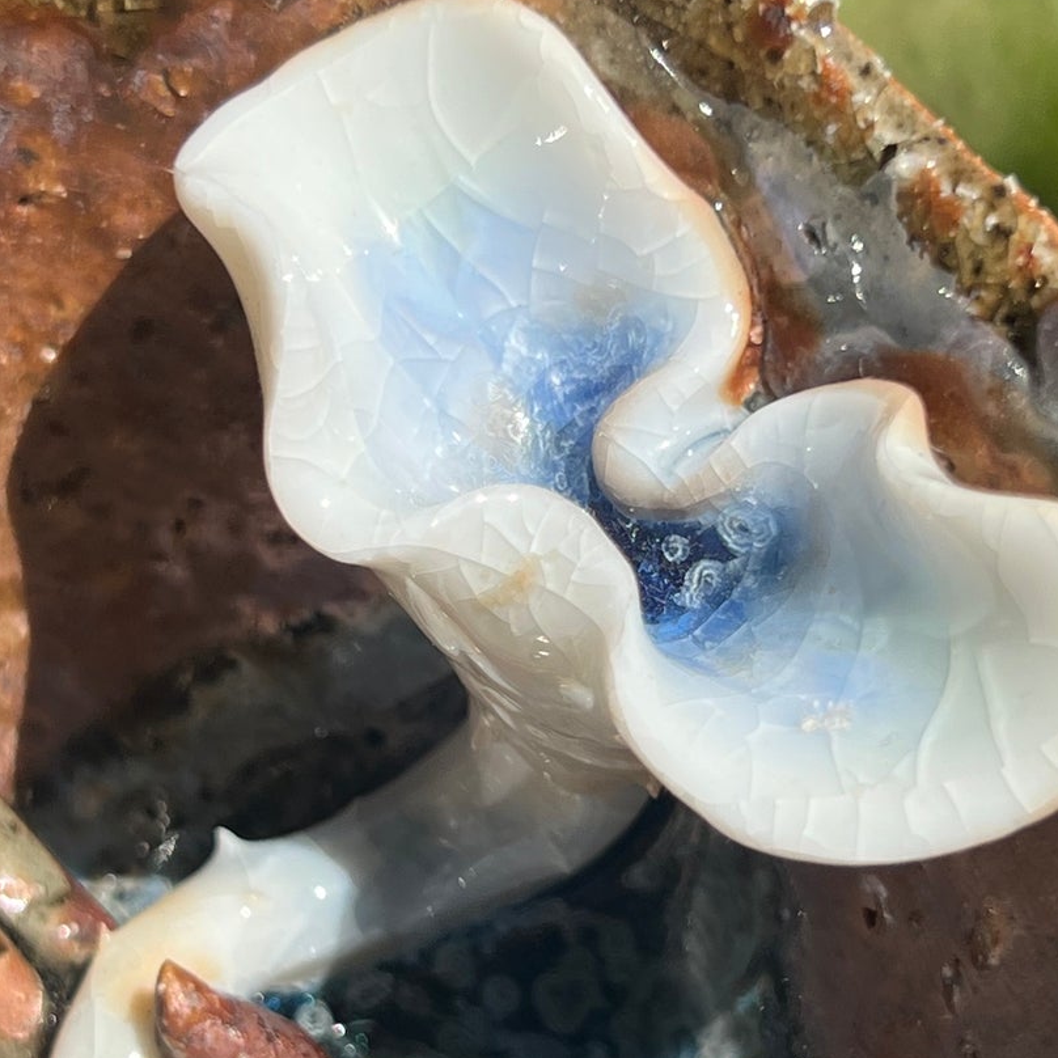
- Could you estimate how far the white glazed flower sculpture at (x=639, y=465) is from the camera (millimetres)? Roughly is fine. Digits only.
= 112
